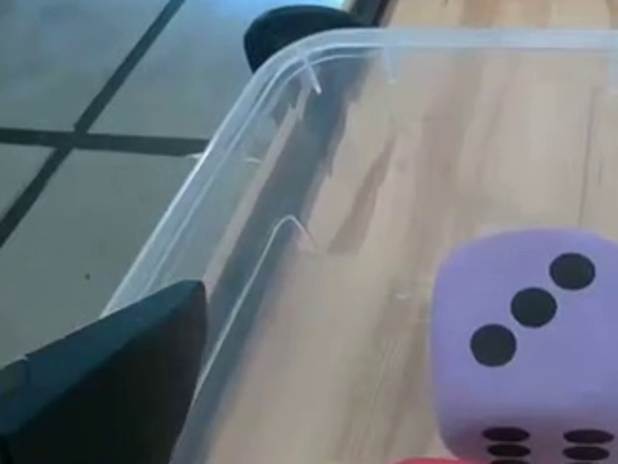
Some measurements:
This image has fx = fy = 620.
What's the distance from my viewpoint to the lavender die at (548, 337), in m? 0.212
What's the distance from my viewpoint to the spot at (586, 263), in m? 0.224
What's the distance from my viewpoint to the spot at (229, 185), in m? 0.228
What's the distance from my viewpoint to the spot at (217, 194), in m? 0.222
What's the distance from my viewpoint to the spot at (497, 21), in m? 0.461
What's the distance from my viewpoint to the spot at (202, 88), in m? 2.072
